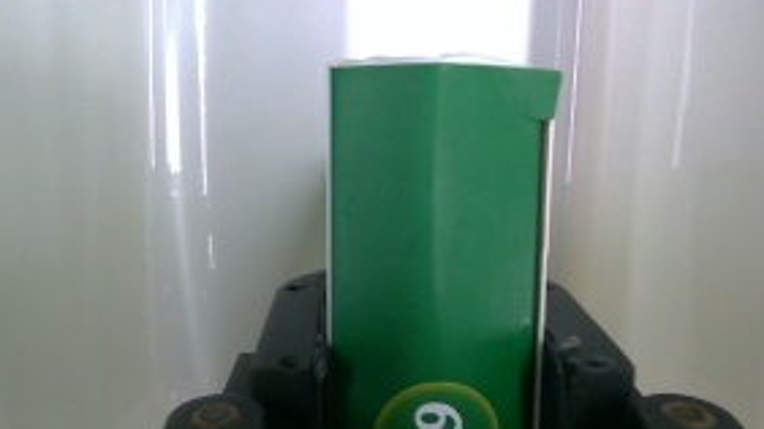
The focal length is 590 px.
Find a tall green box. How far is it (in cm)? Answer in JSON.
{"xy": [439, 123], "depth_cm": 7.4}
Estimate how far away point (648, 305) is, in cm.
22.1
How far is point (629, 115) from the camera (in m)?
0.210
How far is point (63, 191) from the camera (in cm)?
20.0
